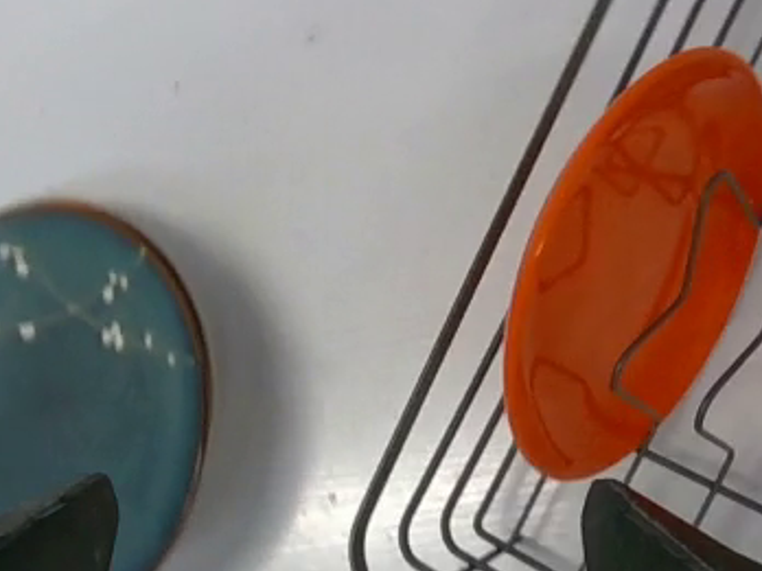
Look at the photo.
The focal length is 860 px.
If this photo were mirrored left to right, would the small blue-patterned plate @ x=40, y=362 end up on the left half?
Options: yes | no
no
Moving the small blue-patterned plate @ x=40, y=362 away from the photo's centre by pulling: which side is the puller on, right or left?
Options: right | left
left
